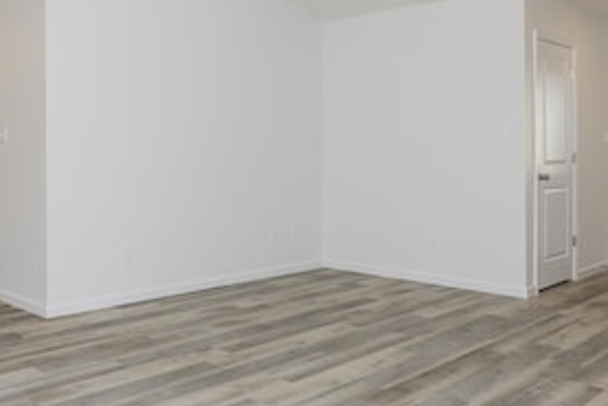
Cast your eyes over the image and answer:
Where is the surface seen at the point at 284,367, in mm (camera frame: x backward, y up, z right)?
(-3869, -875, -131)

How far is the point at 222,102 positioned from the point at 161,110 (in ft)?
2.30

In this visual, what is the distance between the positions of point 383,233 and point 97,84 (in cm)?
309

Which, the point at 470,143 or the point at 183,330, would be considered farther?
the point at 470,143

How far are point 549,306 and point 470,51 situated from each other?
82.5 inches

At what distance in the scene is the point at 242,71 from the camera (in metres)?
6.11

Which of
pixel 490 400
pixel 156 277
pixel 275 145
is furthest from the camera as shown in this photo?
pixel 275 145

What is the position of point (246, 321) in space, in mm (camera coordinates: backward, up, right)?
(-4831, -799, -410)

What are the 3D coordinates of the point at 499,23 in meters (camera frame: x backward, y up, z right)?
(-6.00, 1.45, 1.50)

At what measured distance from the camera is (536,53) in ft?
20.1

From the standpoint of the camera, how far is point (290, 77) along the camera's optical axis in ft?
21.8

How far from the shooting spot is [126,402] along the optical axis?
3.20m

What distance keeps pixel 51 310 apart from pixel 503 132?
12.5 feet

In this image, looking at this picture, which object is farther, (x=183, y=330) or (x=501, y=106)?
(x=501, y=106)

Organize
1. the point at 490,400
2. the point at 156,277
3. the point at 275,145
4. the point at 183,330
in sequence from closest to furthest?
the point at 490,400
the point at 183,330
the point at 156,277
the point at 275,145

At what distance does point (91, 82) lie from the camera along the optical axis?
4829 mm

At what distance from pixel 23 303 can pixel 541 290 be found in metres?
4.13

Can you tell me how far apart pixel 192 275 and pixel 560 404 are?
9.79 ft

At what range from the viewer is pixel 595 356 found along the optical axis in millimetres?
4437

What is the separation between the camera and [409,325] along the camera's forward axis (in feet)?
16.1

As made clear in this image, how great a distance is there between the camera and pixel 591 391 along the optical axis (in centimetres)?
380

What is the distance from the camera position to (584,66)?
7047mm
